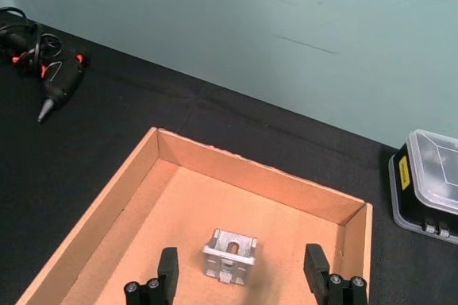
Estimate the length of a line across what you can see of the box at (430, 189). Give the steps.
Physical span ≈ 10.2 cm
Endpoints: (430, 132), (430, 236)
Span in pixels = 236 - 132 = 104 px
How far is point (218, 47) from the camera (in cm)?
67.9
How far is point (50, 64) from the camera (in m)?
0.350
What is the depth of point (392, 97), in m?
0.598
